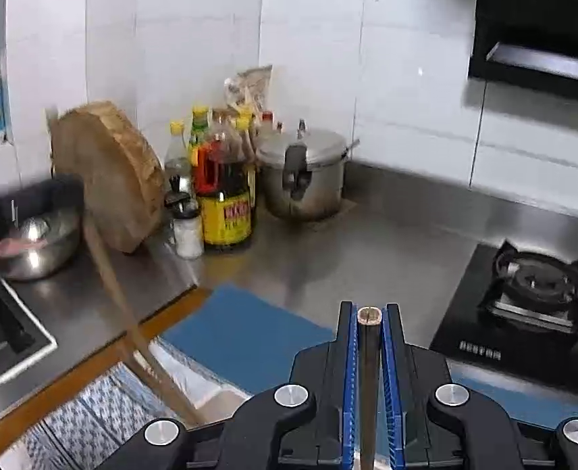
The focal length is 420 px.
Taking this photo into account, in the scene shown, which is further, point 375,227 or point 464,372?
point 375,227

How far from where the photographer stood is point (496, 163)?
0.88 meters

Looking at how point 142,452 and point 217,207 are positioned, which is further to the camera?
point 217,207

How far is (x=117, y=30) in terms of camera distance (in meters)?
0.83

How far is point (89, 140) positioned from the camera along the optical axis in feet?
2.57

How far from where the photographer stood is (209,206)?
2.787 feet

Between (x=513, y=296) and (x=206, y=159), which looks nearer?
(x=513, y=296)

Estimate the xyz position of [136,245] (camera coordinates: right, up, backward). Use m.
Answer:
(-0.319, -0.024, -0.828)

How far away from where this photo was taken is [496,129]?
847 mm

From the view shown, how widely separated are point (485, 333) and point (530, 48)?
586 millimetres

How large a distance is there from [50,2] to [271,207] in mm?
792

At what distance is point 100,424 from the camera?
1.497 feet

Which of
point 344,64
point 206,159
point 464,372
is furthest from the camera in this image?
point 344,64

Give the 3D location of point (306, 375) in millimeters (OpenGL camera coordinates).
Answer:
(4, -35, -99)

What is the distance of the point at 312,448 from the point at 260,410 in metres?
0.01

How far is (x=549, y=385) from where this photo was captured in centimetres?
51.4

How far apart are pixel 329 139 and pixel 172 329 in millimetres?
584

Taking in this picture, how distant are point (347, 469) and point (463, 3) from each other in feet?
3.20

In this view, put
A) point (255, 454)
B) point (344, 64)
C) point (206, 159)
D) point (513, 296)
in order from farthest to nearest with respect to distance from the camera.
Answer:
1. point (344, 64)
2. point (206, 159)
3. point (513, 296)
4. point (255, 454)

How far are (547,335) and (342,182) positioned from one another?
60.9 cm

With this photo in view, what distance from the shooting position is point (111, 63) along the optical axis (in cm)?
87.8

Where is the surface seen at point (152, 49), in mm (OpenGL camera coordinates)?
(-325, 407, -843)

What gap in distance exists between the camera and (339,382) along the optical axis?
94 millimetres
